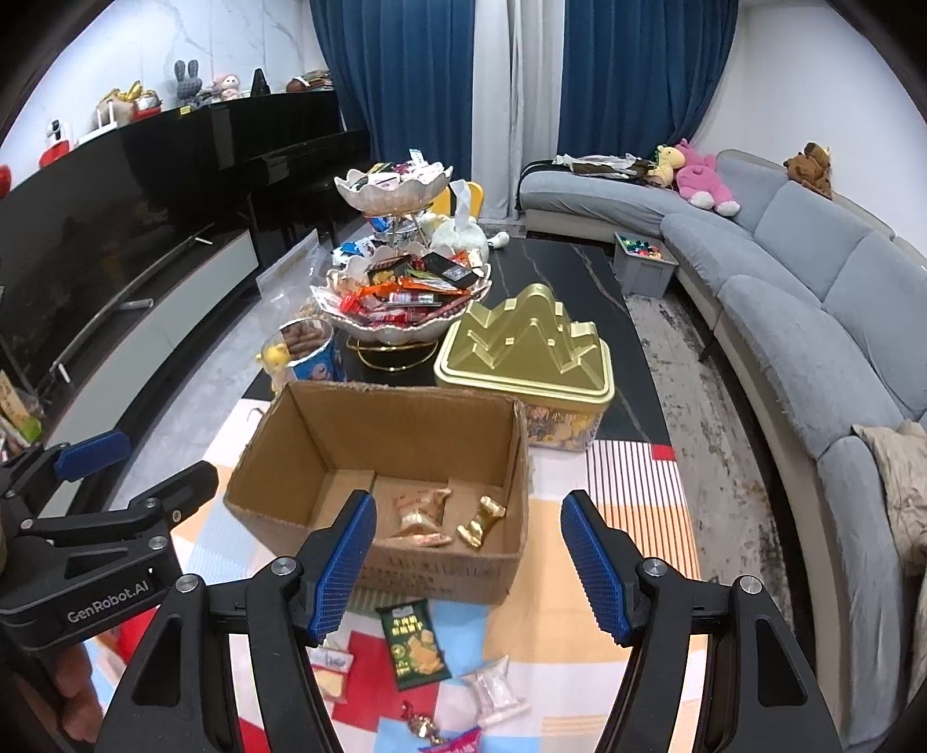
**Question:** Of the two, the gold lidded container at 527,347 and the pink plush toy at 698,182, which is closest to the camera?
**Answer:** the gold lidded container

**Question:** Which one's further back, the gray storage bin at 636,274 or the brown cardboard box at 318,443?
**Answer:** the gray storage bin

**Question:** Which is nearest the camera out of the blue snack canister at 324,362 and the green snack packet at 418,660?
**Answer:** the green snack packet

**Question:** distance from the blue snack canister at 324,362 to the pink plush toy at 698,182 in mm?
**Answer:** approximately 2265 millimetres

